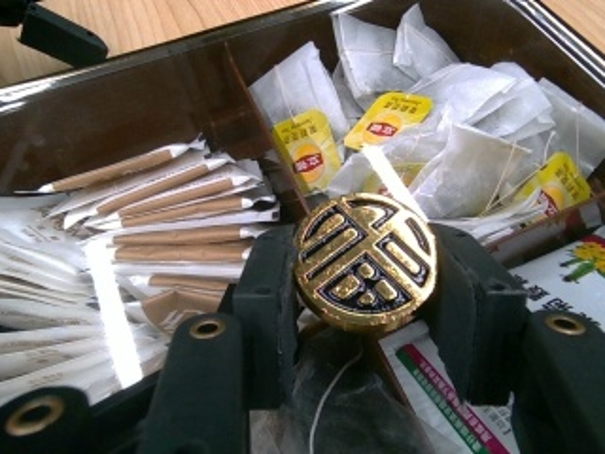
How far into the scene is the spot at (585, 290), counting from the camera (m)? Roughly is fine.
0.13 metres
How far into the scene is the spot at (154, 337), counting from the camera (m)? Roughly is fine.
0.12 metres
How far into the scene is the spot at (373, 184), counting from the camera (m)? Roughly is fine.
0.14 metres
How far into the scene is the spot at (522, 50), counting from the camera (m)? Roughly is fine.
0.18 metres
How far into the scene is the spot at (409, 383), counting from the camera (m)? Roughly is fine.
0.13 metres
